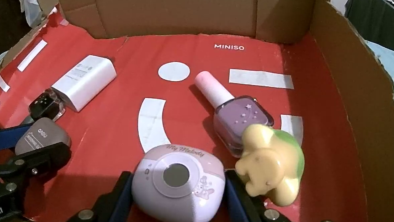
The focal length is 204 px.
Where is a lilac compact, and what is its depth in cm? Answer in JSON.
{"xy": [178, 189], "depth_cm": 9.7}
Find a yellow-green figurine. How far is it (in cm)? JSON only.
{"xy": [271, 169], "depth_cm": 8.7}
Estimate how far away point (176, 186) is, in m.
0.10
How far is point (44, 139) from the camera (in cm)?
14.3
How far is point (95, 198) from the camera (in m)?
0.13
